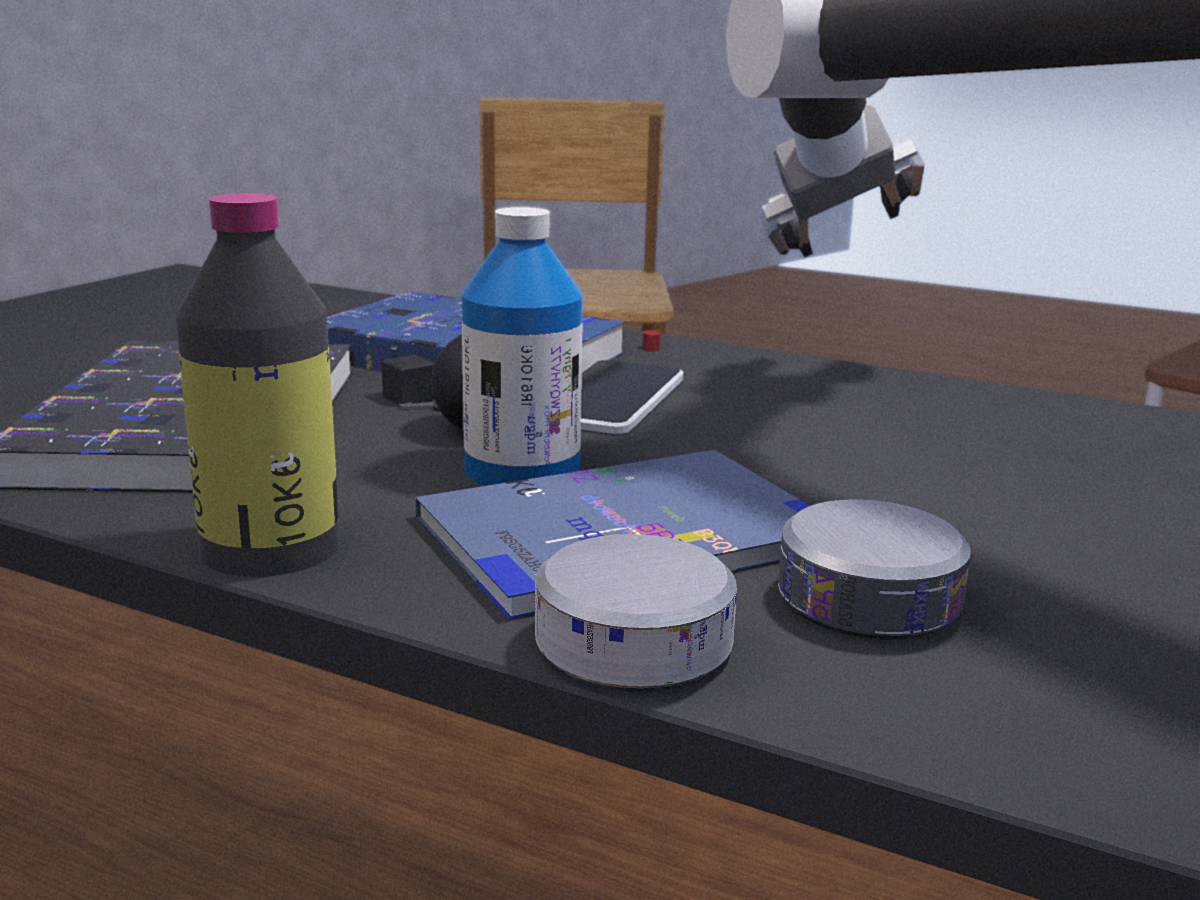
The camera sees the bottle @ (521,357) at a depth of 65.3 centimetres.
Looking at the cube @ (407,379) and the can @ (635,612), what sits nearer the lens is the can.
Looking through the camera, the point at (849,526) is about 55.3 centimetres away.
As for the point at (209,337) and the point at (687,34), the farther away is the point at (687,34).
The can @ (635,612) and the cube @ (407,379) sit about 39.3 centimetres from each other.
Going straight from the point at (567,281) to the bottle @ (521,357) covers 5.1 centimetres.
